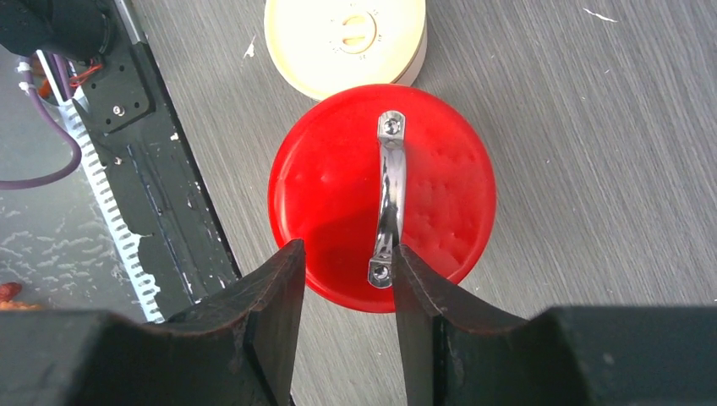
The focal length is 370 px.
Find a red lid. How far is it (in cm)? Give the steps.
Location: (325, 179)
Endpoints: (276, 242), (485, 149)
Span in the image = √((485 − 276)² + (242 − 149)²) = 229 px
Physical span ≈ 10.1 cm
Depth = focal length × physical span ÷ span in the image = 370 × 10.1 ÷ 229 = 16.3 cm
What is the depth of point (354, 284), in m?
0.164
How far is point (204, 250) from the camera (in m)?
0.380
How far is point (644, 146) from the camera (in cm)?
27.9
